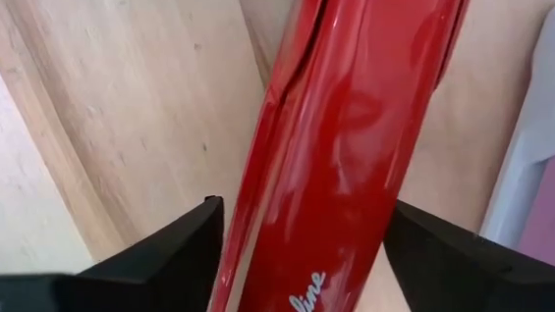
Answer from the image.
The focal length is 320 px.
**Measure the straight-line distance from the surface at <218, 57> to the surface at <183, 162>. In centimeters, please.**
Roughly 4.4 centimeters in a straight line.

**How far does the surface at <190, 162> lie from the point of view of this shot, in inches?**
Around 5.1 inches.

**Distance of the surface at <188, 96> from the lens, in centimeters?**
Somewhere near 12.3 centimeters.

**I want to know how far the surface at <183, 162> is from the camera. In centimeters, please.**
I'd estimate 13.0 centimeters.

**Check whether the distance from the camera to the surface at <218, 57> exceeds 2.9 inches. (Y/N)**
Y

